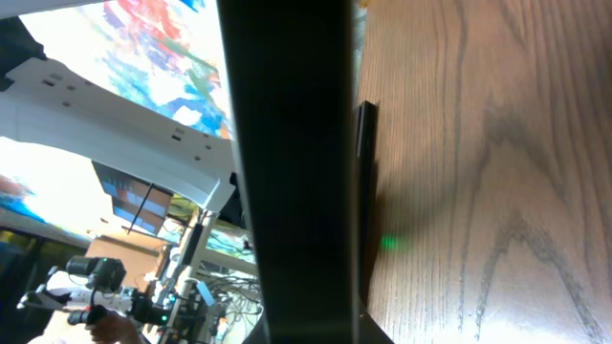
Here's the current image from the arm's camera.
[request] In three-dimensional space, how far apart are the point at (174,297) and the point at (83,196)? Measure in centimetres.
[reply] Straight line: 172.9 cm.
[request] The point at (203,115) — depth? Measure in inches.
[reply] Close to 49.4 in.
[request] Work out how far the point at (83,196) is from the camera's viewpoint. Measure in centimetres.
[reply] It's roughly 249.5 cm from the lens.
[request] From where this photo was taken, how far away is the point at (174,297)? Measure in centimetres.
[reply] The depth is 132.5 cm.
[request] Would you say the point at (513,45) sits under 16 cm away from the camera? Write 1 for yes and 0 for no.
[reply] 0
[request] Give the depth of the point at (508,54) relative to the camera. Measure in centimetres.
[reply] I'd say 28.2 cm.
